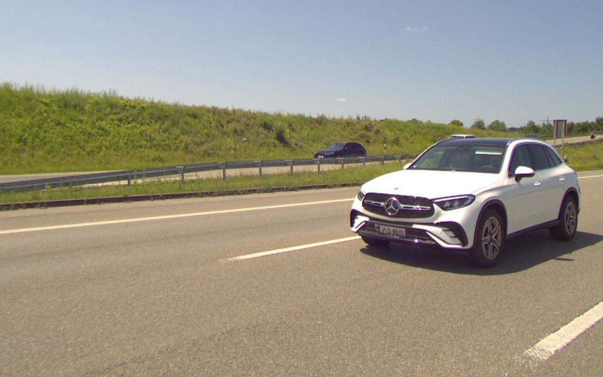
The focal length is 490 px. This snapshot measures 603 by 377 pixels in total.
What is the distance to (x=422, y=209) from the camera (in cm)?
654

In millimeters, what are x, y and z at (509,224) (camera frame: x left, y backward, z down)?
(-2738, -6704, 437)

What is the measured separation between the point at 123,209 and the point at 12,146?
16.7 meters

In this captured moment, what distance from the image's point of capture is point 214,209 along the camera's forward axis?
1128 cm

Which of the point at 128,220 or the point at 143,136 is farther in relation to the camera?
the point at 143,136

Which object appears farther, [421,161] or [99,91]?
[99,91]

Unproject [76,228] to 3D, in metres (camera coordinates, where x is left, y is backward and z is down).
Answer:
(3.95, -8.31, 0.67)

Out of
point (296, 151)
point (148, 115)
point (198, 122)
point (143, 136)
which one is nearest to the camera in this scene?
point (143, 136)

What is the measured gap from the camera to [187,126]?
3346 cm

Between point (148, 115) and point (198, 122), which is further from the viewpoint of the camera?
point (198, 122)

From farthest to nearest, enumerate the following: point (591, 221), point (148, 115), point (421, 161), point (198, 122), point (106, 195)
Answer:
point (198, 122), point (148, 115), point (106, 195), point (591, 221), point (421, 161)

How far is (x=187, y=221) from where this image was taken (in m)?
9.48

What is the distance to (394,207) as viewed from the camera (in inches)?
275

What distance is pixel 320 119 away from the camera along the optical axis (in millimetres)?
48965

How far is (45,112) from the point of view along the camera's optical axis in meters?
27.1

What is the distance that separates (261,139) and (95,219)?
29242mm

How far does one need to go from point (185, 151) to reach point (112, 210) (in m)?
21.2

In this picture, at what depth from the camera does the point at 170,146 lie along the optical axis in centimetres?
3093

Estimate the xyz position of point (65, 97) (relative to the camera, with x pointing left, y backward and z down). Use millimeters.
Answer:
(14876, -29227, -5495)

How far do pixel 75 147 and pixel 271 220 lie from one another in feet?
67.3

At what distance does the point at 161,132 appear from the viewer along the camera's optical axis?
3146 cm

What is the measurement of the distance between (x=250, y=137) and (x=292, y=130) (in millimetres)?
6881

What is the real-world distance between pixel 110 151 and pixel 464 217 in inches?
985
